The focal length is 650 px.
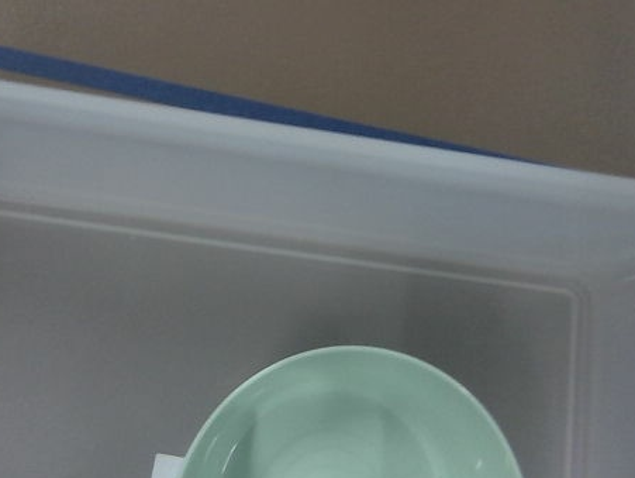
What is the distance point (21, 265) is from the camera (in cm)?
25.5

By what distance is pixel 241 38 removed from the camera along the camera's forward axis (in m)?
0.288

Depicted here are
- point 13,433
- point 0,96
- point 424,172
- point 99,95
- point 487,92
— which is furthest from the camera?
point 487,92

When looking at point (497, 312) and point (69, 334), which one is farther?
point (497, 312)

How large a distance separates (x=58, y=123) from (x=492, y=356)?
0.645 feet

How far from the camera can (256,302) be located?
0.881ft

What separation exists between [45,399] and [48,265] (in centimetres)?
5.2

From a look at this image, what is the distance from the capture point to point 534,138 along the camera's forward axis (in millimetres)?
304

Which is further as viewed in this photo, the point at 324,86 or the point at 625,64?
the point at 625,64

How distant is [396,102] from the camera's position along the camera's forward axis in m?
0.296

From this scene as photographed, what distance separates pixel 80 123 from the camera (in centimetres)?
17.4

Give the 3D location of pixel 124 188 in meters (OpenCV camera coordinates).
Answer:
(-0.072, -0.019, 0.241)

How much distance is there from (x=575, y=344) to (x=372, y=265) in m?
0.093

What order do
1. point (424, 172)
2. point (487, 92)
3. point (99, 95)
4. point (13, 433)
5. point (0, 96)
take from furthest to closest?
point (487, 92)
point (99, 95)
point (13, 433)
point (424, 172)
point (0, 96)

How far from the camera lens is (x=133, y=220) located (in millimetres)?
265

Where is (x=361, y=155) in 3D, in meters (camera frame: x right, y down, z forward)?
(0.012, -0.023, 0.180)

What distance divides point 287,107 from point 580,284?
0.487 ft

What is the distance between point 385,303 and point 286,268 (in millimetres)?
44

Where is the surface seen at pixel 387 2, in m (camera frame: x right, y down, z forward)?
(0.032, -0.109, 0.303)

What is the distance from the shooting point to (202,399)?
0.259 m

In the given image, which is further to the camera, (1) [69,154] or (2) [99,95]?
(2) [99,95]

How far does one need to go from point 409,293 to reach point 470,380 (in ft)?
0.143

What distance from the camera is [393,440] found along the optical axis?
26.5 cm
